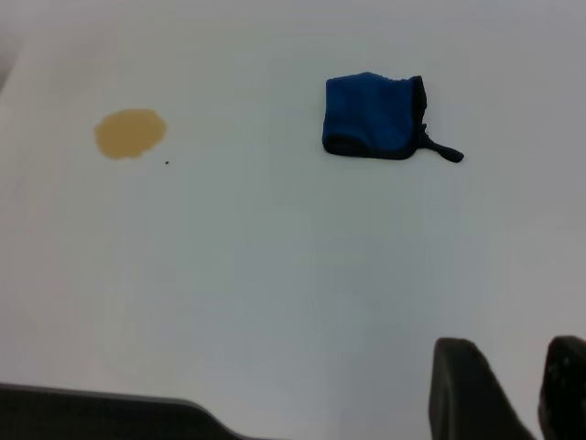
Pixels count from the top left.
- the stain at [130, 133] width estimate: 77 millimetres
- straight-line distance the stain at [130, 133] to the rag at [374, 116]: 269 millimetres
